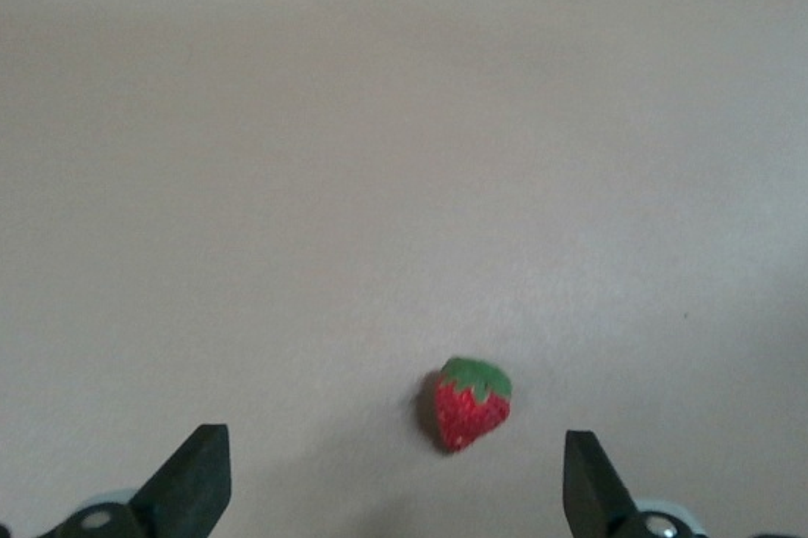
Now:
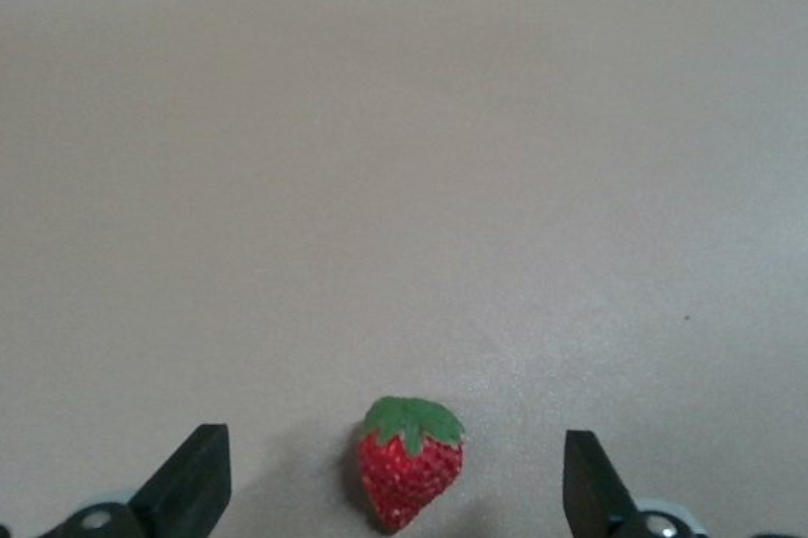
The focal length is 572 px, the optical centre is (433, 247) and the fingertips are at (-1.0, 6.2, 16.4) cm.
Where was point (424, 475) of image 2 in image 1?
[485, 417]
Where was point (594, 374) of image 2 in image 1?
[608, 353]
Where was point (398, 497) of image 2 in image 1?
[463, 430]
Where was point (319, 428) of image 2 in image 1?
[402, 373]
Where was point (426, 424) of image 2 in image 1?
[490, 382]
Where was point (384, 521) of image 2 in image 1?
[448, 444]
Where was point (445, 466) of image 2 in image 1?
[500, 413]
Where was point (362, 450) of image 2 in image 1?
[439, 395]
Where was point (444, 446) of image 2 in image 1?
[500, 399]
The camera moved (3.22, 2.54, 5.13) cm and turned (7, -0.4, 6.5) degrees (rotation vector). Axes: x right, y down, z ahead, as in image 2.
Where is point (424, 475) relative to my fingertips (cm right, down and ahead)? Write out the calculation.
Same point in image 1: (485, 417)
Lens distortion: small
Without the rotation = (485, 417) rotated by (-7, 0.4, -6.5) degrees = (515, 489)
Disparity in x = 515 - 424 = 91 px
Pixels from centre = 515 - 433 = 82 px
Depth = (focal length * move right - pixels from centre * move ahead) / disparity = (572 * 3.22 - 82 * 5.13) / 91 = (1841.84 - 420.66) / 91 = 1421.18 / 91 = 15.6 cm
Right of the camera = (x - centre x) * depth / focal length = (424 - 433) * 15.6 / 572 = -0.2 cm
Down from the camera = (y - centre y) * depth / focal length = (475 - 247) * 15.6 / 572 = 6.2 cm
From the fingertips = (right, down, depth) - fingertips = (-0.2, 6.2, 15.6) - (-1.0, 6.2, 16.4) = (0.8, 0.0, -0.8) cm
Between the fingers? yes
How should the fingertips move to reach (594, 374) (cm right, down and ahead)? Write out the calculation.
Same point in image 1: (608, 353)
Lens distortion: small
Without the rotation = (608, 353) rotated by (-7, 0.4, -6.5) degrees = (633, 406)
Disparity in x = 633 - 594 = 39 px
Pixels from centre = 633 - 433 = 200 px
Depth = (focal length * move right - pixels from centre * move ahead) / disparity = (572 * 3.22 - 200 * 5.13) / 39 = (1841.84 - 1026) / 39 = 815.84 / 39 = 20.9 cm
Right of the camera = (x - centre x) * depth / focal length = (594 - 433) * 20.9 / 572 = 5.9 cm
Down from the camera = (y - centre y) * depth / focal length = (374 - 247) * 20.9 / 572 = 4.6 cm
From the fingertips = (right, down, depth) - fingertips = (5.9, 4.6, 20.9) - (-1.0, 6.2, 16.4) = (6.9, -1.6, 4.5) cm
Between the fingers? no
